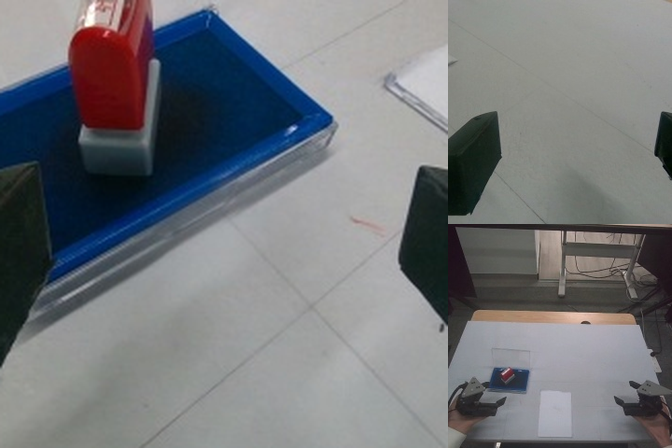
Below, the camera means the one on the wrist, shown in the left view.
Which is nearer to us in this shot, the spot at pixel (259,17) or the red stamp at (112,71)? The red stamp at (112,71) sits closer.
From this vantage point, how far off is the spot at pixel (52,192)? Around 15.2 cm.
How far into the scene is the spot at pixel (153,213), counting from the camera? It's about 15.0 cm away.
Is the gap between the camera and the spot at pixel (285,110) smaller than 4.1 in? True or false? false
